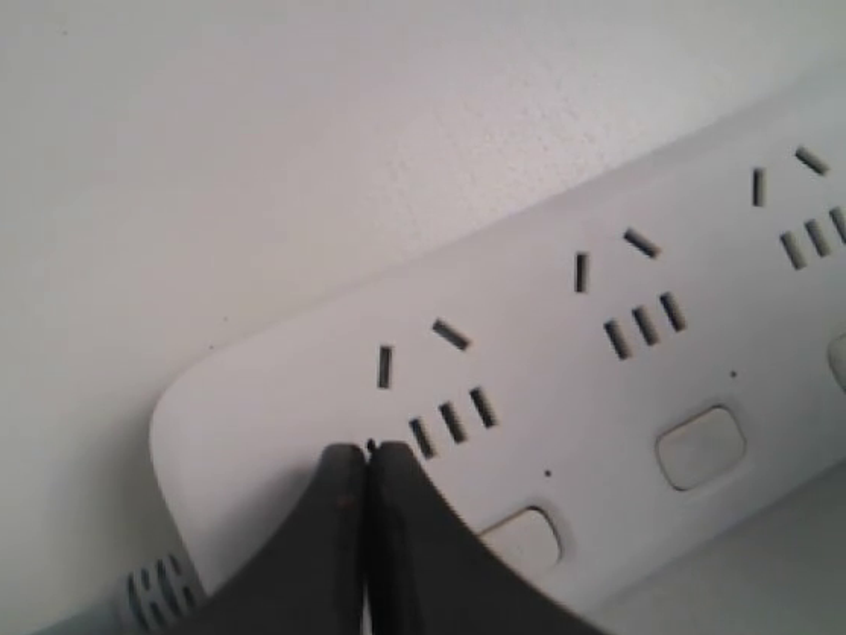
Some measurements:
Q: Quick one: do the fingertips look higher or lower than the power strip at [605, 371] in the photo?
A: Lower
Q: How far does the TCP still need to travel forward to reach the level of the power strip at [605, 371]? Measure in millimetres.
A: 28 mm
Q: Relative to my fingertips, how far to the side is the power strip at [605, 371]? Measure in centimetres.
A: Right 4.5 cm
